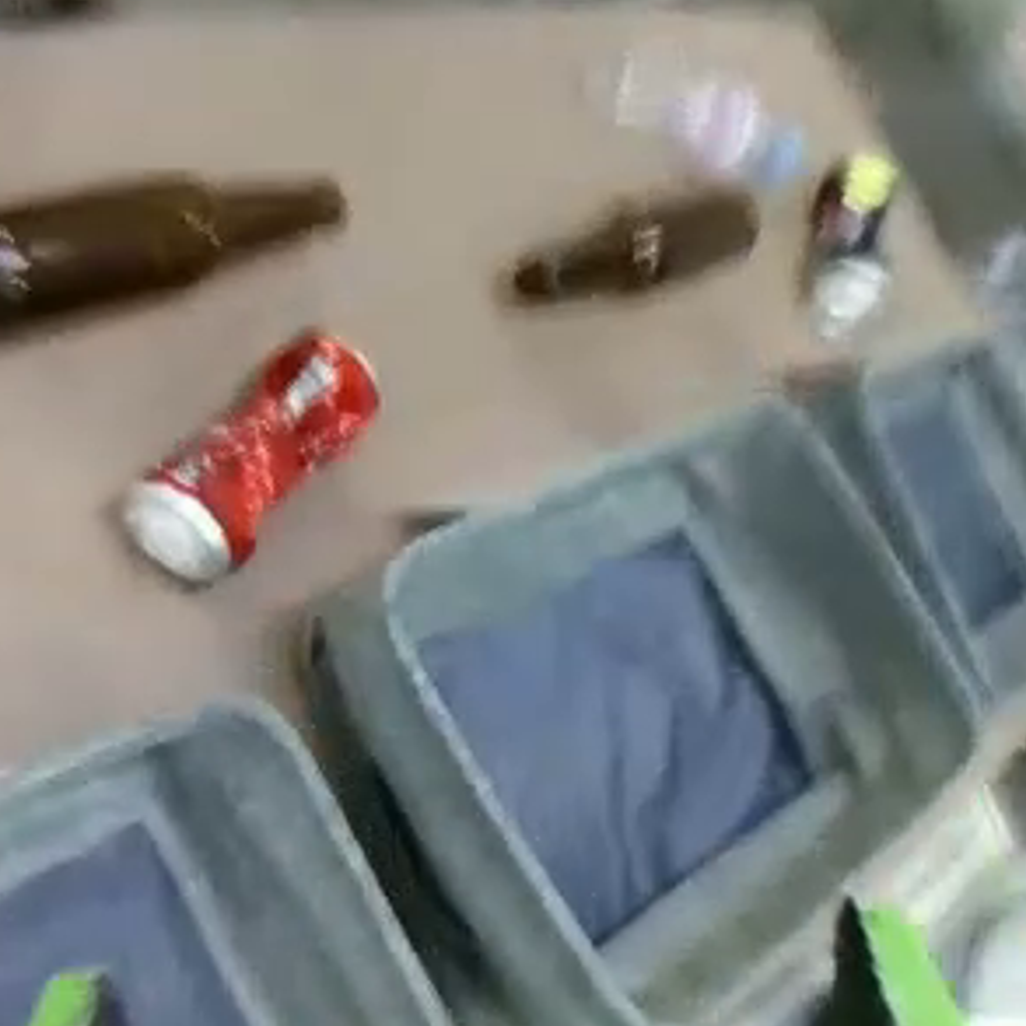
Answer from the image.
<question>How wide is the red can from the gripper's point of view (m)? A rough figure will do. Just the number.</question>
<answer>0.04</answer>
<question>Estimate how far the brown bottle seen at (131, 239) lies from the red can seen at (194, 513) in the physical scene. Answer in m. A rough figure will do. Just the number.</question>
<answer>0.12</answer>
